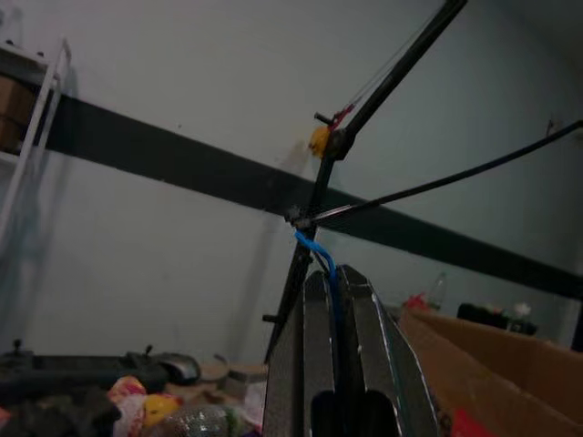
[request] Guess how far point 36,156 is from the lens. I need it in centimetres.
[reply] 113.3 cm
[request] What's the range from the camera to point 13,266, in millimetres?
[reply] 1104 mm
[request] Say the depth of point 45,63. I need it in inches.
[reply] 43.3 in
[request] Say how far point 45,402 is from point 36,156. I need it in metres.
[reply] 1.060 m
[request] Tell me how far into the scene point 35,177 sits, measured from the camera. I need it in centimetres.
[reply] 114.1 cm
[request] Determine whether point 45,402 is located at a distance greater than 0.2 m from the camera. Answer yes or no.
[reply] Yes
